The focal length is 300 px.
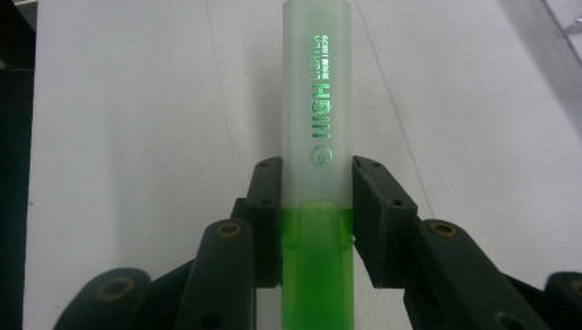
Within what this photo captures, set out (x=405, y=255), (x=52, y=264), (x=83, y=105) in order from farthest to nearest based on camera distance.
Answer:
1. (x=83, y=105)
2. (x=52, y=264)
3. (x=405, y=255)

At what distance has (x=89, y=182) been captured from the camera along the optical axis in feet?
0.504

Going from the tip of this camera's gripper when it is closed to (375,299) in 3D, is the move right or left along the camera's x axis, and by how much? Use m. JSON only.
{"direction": "right", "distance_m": 0.030}

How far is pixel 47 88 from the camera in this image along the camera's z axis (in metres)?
0.169

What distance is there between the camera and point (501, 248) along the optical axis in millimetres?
140

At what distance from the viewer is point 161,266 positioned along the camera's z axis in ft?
0.464

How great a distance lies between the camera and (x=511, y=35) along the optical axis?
6.85 inches

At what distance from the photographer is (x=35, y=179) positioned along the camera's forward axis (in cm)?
15.4

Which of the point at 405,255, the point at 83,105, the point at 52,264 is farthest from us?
the point at 83,105

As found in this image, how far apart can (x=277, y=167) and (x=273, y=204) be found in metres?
0.020

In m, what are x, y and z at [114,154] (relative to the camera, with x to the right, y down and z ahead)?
(-0.093, -0.005, 0.157)

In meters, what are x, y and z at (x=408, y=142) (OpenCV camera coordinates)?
(0.062, -0.012, 0.156)

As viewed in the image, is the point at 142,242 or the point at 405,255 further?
the point at 142,242

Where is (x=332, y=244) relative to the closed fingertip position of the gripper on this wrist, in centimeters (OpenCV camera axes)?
(0.3, 1.5, -3.2)

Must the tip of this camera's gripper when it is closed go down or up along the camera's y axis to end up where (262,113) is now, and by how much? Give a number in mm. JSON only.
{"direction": "up", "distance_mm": 34}

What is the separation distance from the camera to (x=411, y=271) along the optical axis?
7.0 cm

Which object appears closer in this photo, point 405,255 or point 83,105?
point 405,255

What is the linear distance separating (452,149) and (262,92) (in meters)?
0.105

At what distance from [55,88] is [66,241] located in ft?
0.288

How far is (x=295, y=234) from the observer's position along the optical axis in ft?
0.269

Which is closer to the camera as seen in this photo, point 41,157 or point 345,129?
point 345,129

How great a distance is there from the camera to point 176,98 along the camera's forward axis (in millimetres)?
166

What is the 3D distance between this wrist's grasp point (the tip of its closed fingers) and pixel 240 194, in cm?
5.1

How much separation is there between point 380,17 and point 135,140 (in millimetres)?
160

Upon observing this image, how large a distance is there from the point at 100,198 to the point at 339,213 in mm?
129

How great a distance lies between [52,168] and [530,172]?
24.7 cm

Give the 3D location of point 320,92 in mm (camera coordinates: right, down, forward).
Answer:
(9, -21, 88)
